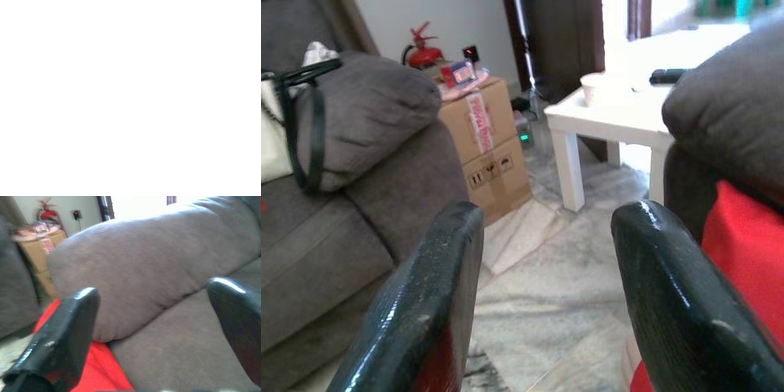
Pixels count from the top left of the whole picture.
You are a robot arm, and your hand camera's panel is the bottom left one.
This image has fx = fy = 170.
* **range the armrest at (134, 257) to the pillow at (94, 367) (mm):** 205
* **range to the pillow at (94, 367) (mm):** 250
* **depth order point (34, 269) vs the armrest at (134, 257) - farther:** point (34, 269)
* **spatial distance point (160, 385) to point (169, 262) (mm):** 220
